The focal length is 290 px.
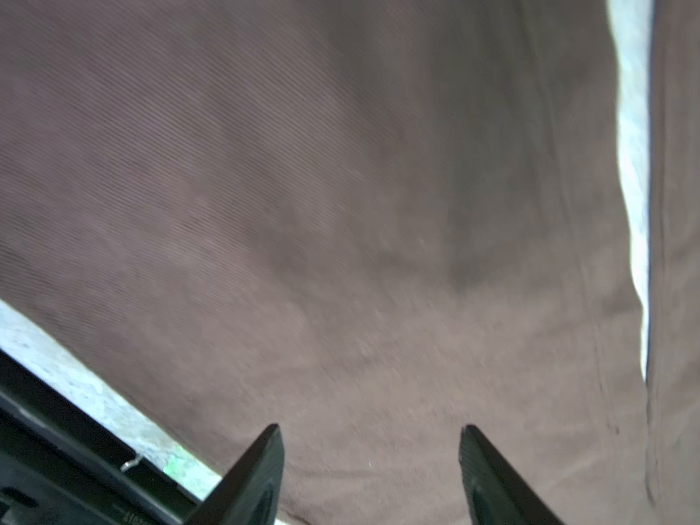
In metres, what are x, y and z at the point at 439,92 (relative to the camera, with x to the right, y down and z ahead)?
(0.031, -0.055, 0.101)

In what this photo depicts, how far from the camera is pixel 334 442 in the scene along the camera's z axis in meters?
0.160

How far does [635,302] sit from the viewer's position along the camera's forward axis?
145mm

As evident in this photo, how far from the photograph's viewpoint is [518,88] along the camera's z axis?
0.103m

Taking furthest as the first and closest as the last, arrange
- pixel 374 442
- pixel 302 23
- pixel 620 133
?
pixel 374 442
pixel 620 133
pixel 302 23

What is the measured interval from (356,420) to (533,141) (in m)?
0.147

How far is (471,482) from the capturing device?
0.080 m

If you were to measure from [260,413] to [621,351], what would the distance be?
202 mm

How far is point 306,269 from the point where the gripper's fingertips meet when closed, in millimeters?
62

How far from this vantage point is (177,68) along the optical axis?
3.67 inches

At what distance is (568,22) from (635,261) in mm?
108

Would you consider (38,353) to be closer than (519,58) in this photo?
No

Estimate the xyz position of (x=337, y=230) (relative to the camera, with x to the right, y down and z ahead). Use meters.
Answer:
(-0.004, -0.011, 0.116)

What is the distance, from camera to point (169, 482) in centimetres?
15.9

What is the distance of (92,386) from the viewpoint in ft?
0.432

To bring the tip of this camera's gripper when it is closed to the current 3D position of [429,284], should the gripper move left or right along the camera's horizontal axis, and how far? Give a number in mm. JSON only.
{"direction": "right", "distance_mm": 29}

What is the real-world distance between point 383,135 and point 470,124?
3.3 centimetres

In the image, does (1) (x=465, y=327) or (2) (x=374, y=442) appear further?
(2) (x=374, y=442)

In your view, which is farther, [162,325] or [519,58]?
[162,325]

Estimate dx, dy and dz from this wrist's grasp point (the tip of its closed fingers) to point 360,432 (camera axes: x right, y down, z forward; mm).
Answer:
(0, 34, 67)

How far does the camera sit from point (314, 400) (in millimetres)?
147

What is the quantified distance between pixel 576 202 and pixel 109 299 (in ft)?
0.630

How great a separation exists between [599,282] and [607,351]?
0.155 feet

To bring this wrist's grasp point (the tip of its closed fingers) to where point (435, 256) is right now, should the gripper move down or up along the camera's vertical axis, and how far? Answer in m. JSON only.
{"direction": "up", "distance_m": 0.055}

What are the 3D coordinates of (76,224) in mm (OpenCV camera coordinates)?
(-92, -12, 107)

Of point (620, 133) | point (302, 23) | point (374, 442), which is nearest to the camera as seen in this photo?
point (302, 23)

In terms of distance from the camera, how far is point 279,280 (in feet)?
0.399
